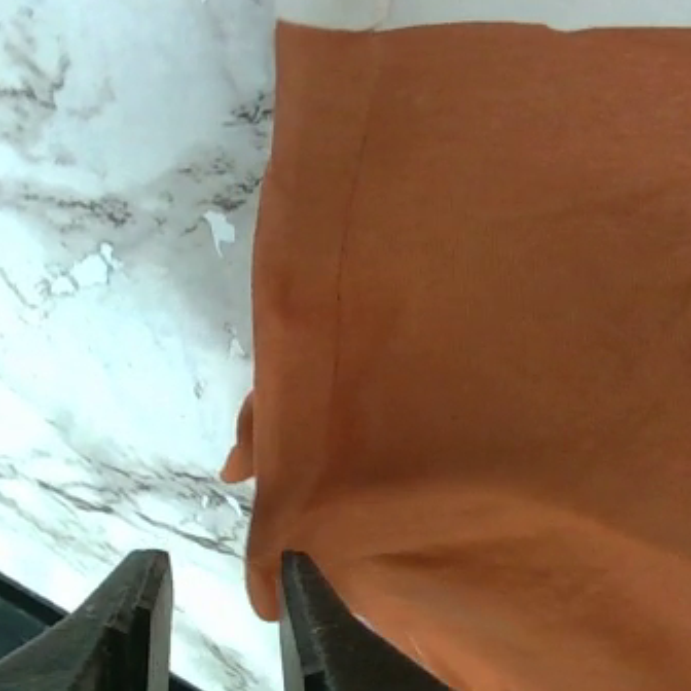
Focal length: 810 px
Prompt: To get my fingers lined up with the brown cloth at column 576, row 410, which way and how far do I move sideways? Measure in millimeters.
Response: Approximately 61 mm right.

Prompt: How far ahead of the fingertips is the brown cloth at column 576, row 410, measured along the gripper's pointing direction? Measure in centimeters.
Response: 1.5 cm ahead.

